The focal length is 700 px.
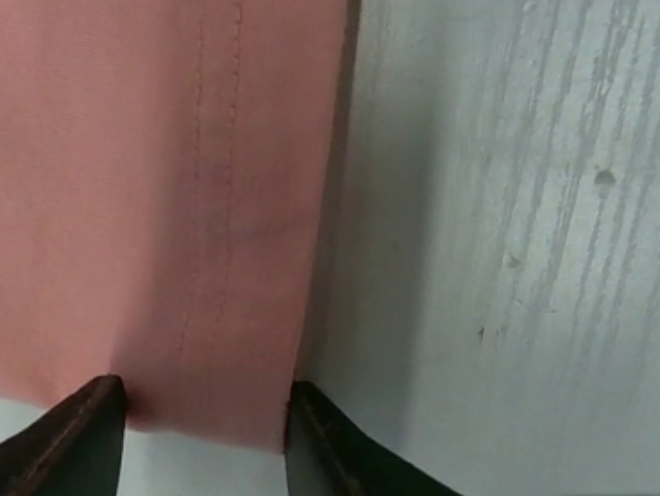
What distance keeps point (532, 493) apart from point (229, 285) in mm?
79

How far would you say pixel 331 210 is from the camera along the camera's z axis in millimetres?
135

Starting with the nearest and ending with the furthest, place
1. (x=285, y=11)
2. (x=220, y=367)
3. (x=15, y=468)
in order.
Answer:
1. (x=15, y=468)
2. (x=285, y=11)
3. (x=220, y=367)

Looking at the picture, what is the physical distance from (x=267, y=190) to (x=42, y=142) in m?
0.05

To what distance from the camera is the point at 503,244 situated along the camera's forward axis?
0.441 feet

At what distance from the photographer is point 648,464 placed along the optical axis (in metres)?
0.15

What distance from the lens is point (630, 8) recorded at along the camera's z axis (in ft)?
0.40

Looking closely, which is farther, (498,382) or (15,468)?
(498,382)

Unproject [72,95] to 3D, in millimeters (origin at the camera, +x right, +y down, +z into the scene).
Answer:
(-48, -29, 128)

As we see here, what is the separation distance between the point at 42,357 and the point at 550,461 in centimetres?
11.2

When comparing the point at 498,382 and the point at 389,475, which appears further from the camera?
the point at 498,382

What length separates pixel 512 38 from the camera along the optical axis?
0.12 meters

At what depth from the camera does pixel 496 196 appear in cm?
13.2

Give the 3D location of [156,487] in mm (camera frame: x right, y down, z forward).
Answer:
(-42, 58, 163)

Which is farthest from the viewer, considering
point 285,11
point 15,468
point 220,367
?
point 220,367

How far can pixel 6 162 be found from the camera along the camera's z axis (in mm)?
134

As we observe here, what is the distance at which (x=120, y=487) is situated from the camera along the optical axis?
0.16 meters

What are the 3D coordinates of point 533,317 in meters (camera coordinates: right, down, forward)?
(0.038, 0.014, 0.139)

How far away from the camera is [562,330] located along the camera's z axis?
13.9 centimetres

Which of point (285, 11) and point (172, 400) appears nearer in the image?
point (285, 11)

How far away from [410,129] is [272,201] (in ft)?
0.09

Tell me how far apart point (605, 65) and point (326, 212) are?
0.05m
